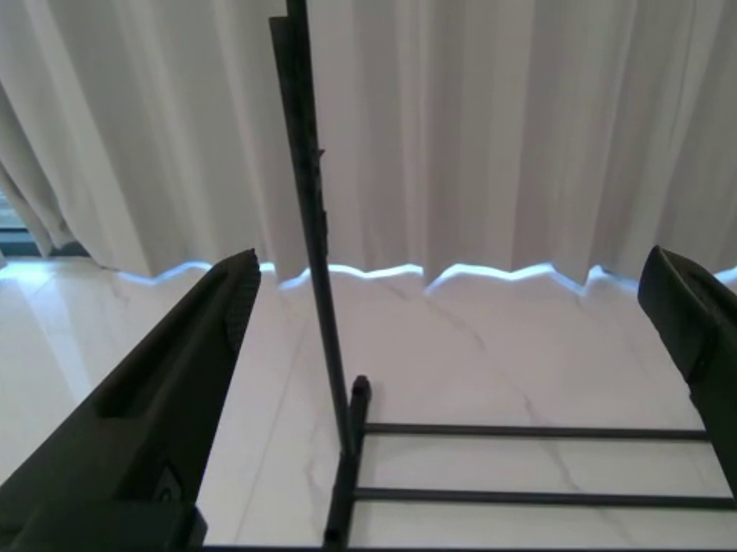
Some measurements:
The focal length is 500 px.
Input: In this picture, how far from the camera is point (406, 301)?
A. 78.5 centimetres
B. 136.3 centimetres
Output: B
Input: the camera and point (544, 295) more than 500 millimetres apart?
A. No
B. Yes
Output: B
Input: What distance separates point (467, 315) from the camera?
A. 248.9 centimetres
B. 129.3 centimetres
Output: B
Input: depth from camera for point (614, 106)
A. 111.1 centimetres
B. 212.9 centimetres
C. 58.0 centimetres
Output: A
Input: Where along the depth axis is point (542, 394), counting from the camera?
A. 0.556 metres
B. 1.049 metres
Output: B
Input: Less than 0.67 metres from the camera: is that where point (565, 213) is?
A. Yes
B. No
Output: B
